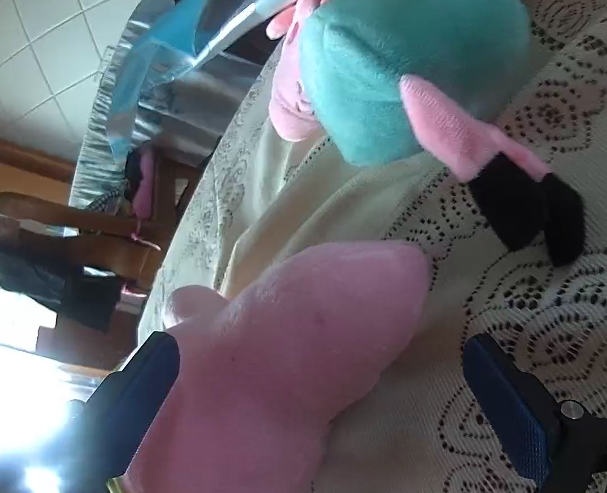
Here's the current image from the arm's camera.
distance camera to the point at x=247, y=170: 354 mm
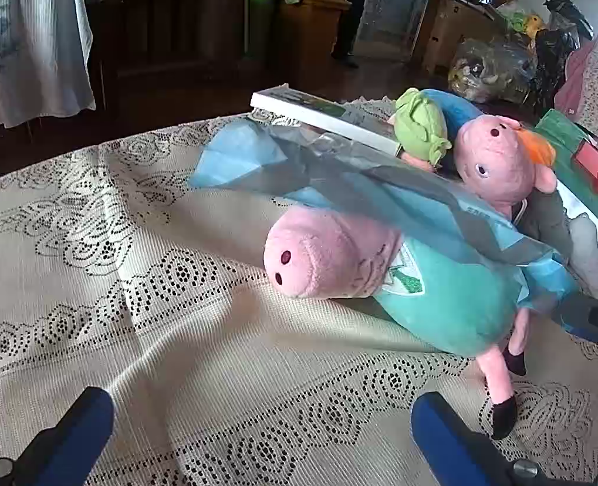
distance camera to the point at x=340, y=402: 212 mm
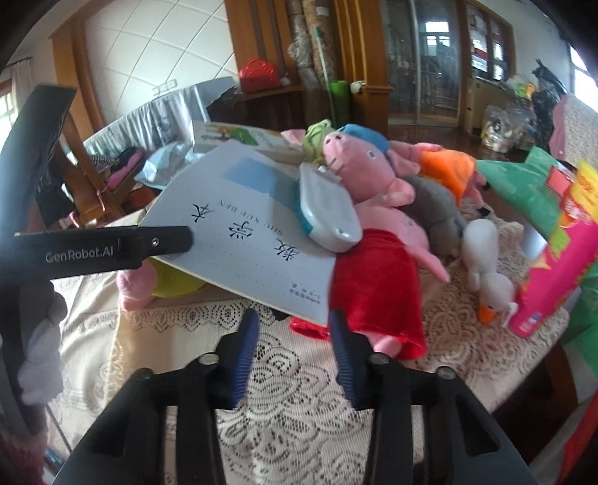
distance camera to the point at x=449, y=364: 167 mm
